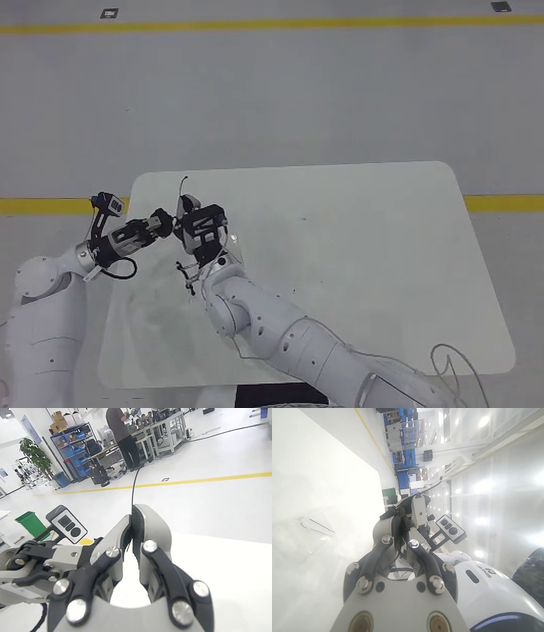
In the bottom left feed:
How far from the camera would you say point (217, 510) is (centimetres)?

Around 144.9 cm.

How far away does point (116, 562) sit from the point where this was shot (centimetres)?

Its depth is about 8.1 cm.

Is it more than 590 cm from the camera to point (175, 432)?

no

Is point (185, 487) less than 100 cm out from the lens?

no

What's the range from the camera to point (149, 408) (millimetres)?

Looks like 3326 mm.

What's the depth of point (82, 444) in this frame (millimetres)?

Somewhere near 4282 mm.

